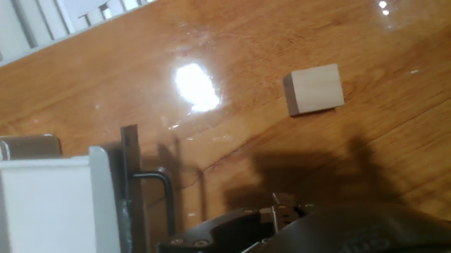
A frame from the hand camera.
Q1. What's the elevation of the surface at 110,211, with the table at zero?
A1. 18.9 cm.

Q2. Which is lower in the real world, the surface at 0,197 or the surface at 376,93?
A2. The surface at 376,93.

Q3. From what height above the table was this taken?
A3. 39.0 cm.

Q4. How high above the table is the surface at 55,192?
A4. 10.8 cm.

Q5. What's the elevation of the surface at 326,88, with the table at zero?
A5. 4.9 cm.

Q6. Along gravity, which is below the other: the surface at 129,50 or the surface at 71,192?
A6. The surface at 129,50.

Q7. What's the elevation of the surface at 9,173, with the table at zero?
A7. 10.8 cm.

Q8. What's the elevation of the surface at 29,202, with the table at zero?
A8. 10.8 cm.

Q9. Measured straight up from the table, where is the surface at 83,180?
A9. 10.9 cm.

